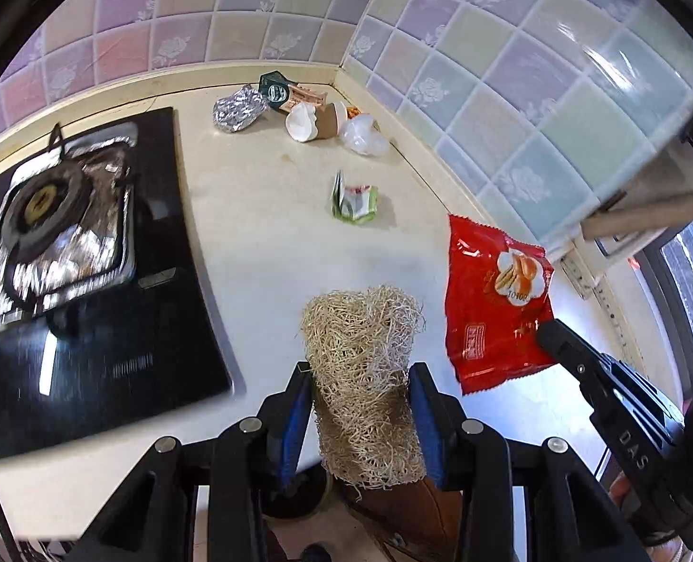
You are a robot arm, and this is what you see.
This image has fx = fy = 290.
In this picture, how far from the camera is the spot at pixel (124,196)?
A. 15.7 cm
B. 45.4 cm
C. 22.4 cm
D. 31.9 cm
C
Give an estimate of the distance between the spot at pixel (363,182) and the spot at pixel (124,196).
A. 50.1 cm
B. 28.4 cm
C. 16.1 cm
B
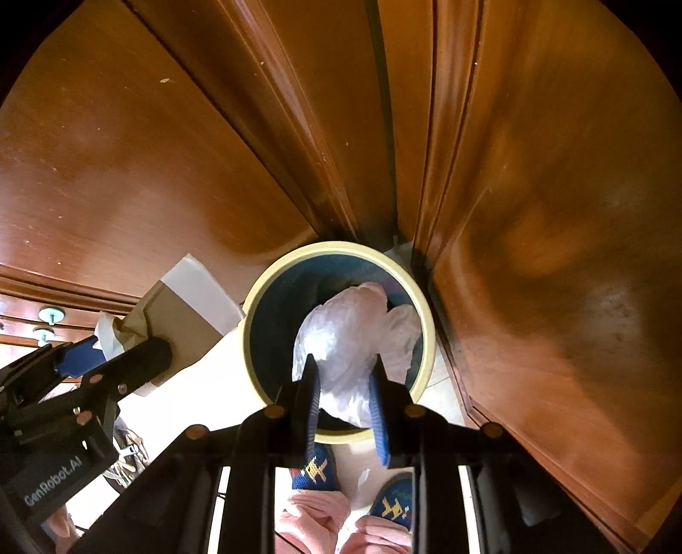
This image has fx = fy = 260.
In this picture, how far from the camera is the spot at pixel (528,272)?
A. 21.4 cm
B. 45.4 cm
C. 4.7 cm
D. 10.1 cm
D
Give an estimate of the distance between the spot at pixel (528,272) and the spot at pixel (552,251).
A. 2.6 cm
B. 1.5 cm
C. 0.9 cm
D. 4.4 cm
A
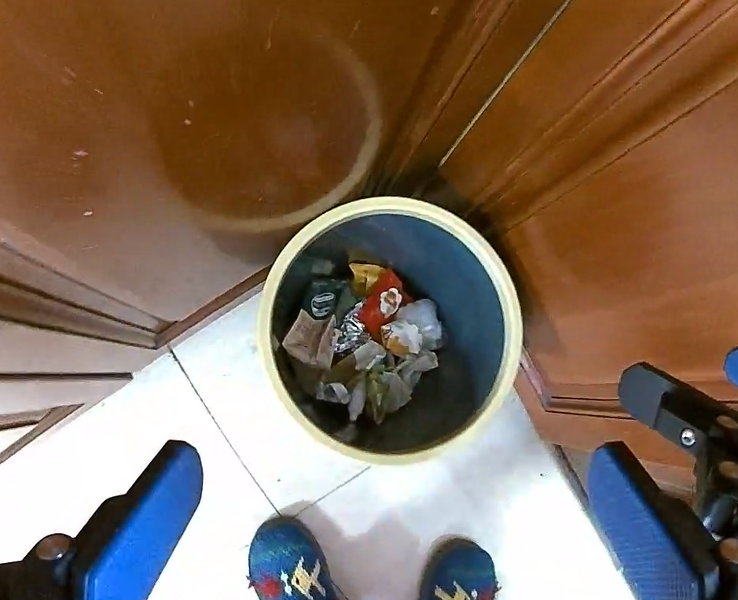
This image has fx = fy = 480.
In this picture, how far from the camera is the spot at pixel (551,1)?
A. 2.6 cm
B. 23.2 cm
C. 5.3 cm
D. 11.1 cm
B
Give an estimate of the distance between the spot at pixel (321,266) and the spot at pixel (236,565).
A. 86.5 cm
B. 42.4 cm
B
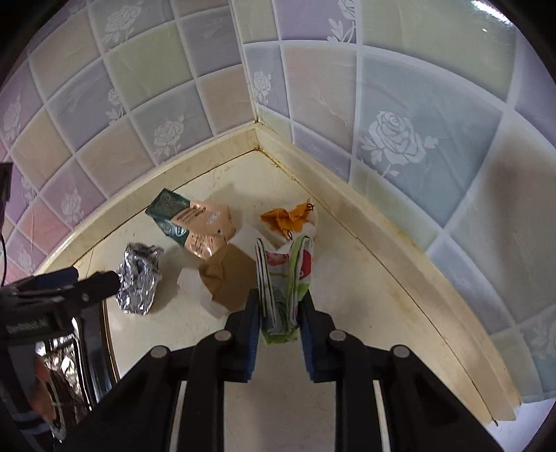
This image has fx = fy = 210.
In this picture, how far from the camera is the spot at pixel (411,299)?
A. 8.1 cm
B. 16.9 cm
B
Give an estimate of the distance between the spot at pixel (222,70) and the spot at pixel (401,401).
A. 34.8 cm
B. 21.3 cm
A
